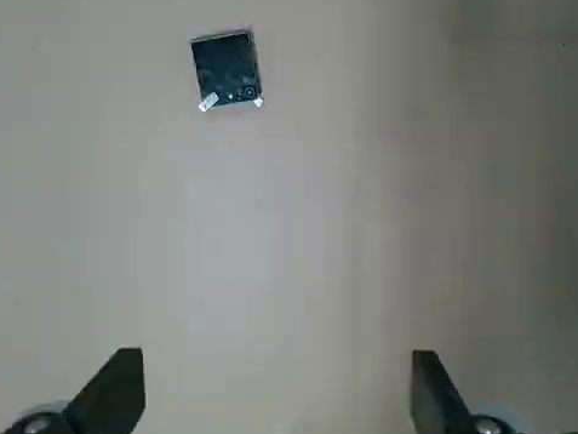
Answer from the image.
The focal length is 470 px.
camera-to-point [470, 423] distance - 100 mm.
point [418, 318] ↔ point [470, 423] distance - 569 mm.
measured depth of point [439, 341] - 648 mm.
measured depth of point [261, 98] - 589 mm.
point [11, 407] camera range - 715 mm.
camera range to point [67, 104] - 610 mm.
